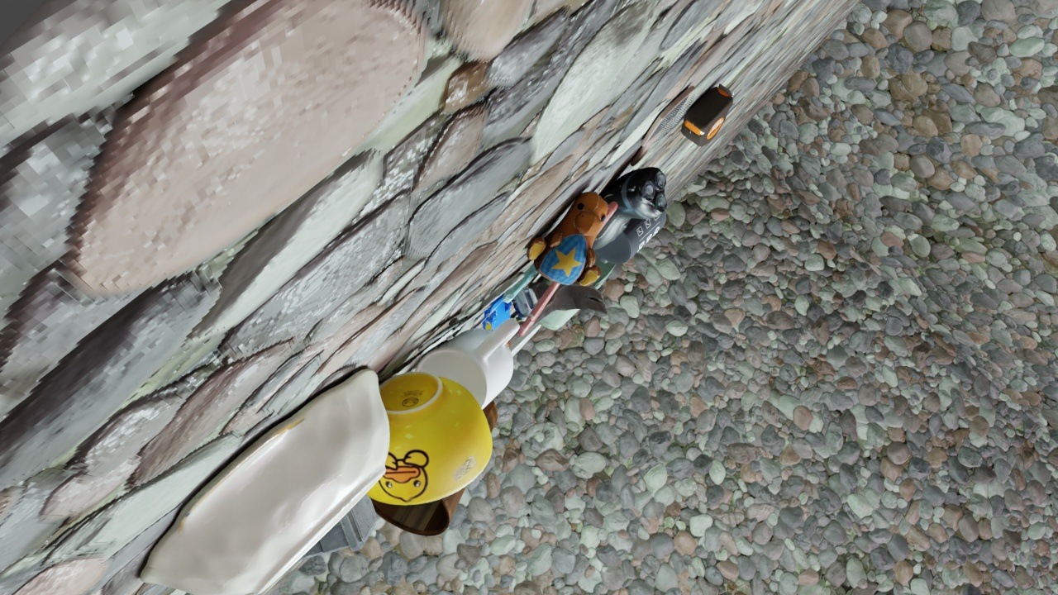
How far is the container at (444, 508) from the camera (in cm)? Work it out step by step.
Edge pixels: (376, 513), (497, 410)
True size parallel to the image plane: about 20.1 cm
Apparent size = sqrt((497 - 376)^2 + (513 - 410)^2) = 159 px
Focal length: about 760 px
Depth = focal length * true size / apparent size = 760 * 20.1 / 159 = 96.1 cm
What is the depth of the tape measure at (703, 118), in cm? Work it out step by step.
Edge pixels: (727, 87), (688, 139)
True size parallel to the image plane: about 7.5 cm
Apparent size = sqrt((727 - 688)^2 + (139 - 87)^2) = 65 px
Depth = focal length * true size / apparent size = 760 * 7.5 / 65 = 87.7 cm
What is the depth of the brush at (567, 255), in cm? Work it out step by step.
Edge pixels: (617, 203), (518, 335)
True size parallel to the image plane: about 16.9 cm
Apparent size = sqrt((617 - 518)^2 + (335 - 203)^2) = 165 px
Depth = focal length * true size / apparent size = 760 * 16.9 / 165 = 77.8 cm
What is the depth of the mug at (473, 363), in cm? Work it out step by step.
Edge pixels: (516, 321), (474, 397)
True size parallel to the image plane: about 8.5 cm
Apparent size = sqrt((516 - 474)^2 + (397 - 321)^2) = 87 px
Depth = focal length * true size / apparent size = 760 * 8.5 / 87 = 74.3 cm
